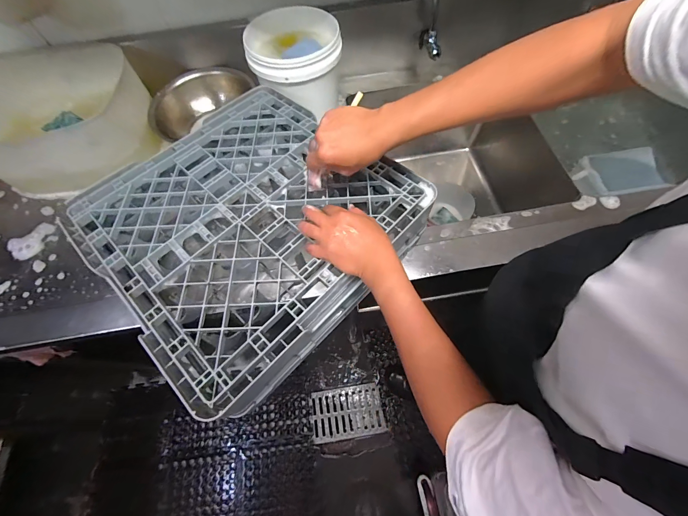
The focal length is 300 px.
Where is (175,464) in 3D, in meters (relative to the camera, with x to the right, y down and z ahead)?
(-0.674, 0.824, 1.192)

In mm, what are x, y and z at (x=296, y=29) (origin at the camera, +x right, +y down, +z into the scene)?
(-118, -559, 731)

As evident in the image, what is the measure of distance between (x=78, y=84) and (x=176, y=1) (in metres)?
0.319

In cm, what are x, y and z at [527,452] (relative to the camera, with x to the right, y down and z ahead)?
(15.7, 16.6, 25.5)

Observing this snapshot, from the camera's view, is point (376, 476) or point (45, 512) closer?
point (45, 512)

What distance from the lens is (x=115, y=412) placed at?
1253 millimetres

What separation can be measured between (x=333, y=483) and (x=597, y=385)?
1370 millimetres

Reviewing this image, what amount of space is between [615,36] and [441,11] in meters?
0.656

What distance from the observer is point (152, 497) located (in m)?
1.120

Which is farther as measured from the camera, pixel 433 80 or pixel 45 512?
pixel 45 512

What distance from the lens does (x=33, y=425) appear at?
109.1 centimetres

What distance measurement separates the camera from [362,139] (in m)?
0.402

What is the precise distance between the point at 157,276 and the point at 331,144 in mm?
335

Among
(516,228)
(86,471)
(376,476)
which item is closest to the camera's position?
(516,228)

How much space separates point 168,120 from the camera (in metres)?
0.765

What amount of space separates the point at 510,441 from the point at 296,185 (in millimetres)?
473

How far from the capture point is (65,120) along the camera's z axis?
2.273ft

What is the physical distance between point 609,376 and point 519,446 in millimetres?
104

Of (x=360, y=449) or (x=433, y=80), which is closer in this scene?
(x=433, y=80)

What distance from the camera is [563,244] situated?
0.373m

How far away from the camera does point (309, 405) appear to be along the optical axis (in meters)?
1.295

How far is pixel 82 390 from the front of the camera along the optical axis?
124.8 cm

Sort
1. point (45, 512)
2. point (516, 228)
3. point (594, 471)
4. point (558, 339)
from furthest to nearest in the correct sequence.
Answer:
point (45, 512) → point (516, 228) → point (558, 339) → point (594, 471)
